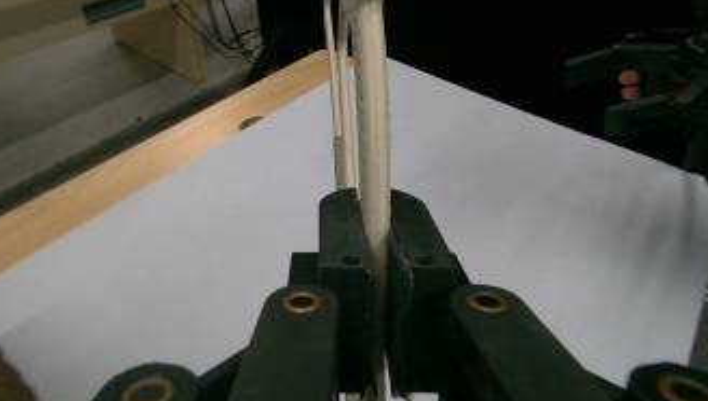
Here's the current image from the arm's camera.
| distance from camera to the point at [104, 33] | 2.0 meters |
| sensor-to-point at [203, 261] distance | 0.4 meters |
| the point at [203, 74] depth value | 1.8 meters |
